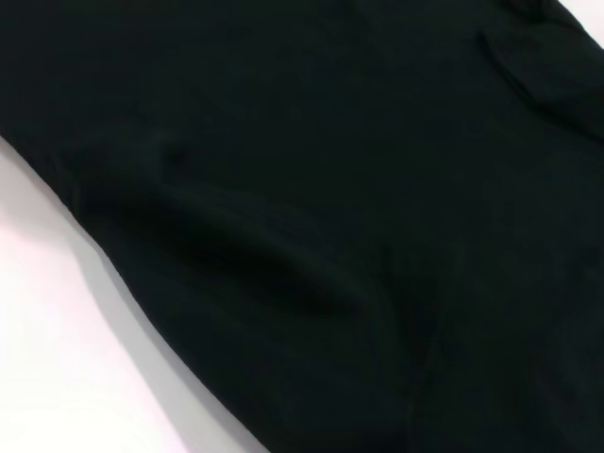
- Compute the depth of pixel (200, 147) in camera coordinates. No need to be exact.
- Around 32 centimetres.
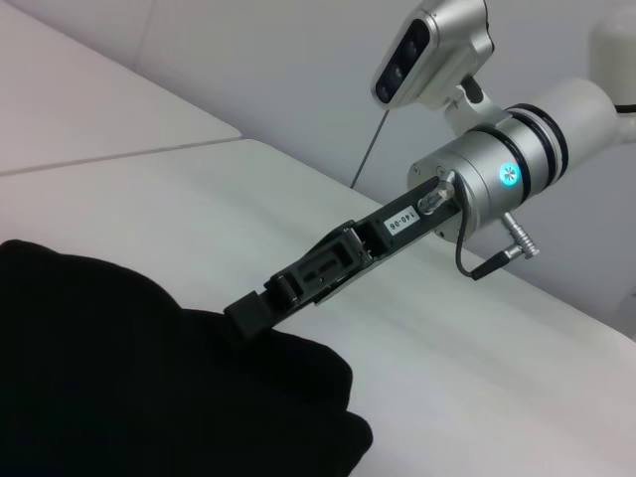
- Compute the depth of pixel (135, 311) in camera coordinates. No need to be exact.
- Around 35 centimetres.
